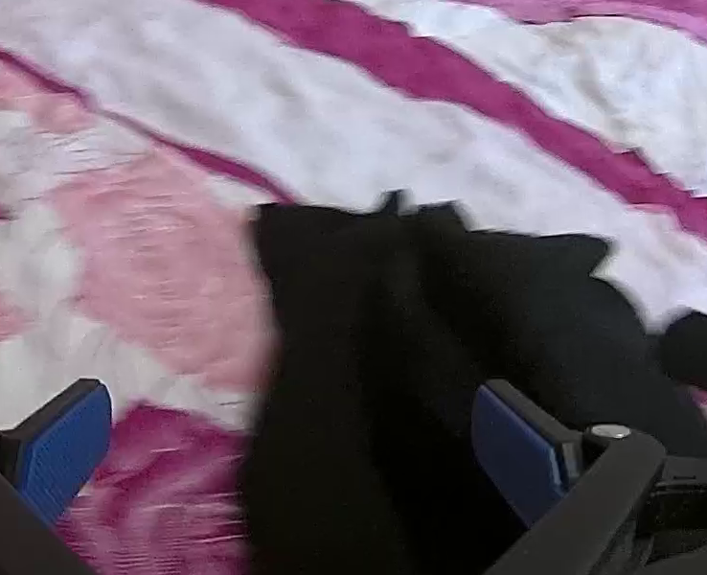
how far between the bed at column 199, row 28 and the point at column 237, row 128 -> 114 mm.
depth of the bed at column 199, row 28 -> 436 mm.
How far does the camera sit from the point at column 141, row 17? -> 406 mm.
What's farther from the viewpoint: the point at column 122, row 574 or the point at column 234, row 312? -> The point at column 234, row 312.
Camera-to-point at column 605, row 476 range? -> 90 mm.
